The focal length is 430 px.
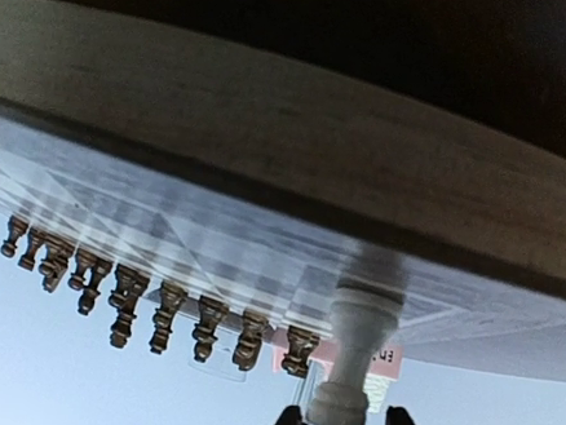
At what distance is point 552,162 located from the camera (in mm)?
62

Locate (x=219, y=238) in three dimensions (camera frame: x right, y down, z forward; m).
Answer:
(-0.013, 0.005, 0.088)

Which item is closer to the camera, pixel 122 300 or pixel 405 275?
pixel 405 275

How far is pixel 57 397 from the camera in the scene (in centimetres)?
56.3

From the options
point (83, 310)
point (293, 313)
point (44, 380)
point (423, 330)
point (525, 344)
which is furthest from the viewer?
point (44, 380)

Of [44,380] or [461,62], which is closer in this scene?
[461,62]

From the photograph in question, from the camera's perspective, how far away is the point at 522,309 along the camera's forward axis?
0.218 ft

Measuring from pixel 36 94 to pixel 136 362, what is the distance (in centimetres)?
66.6

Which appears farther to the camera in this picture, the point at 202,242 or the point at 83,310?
the point at 83,310

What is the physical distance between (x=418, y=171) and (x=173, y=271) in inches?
5.49

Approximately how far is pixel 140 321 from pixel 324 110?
660 mm

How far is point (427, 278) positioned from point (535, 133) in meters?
0.030

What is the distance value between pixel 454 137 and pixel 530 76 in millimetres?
16

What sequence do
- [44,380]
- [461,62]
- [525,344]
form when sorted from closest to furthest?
[461,62]
[525,344]
[44,380]

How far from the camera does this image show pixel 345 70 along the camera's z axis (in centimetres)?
6.6

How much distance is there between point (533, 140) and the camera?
63mm

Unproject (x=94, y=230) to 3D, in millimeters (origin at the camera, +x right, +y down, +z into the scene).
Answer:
(-69, 7, 150)

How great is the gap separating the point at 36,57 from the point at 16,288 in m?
0.598

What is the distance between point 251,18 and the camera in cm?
6.1

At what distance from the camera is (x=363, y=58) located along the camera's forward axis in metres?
0.061

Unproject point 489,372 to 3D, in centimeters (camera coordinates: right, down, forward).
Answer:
(30.2, 24.4, 57.1)

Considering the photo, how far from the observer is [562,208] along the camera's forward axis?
6.0 cm

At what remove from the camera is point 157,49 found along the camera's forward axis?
66mm
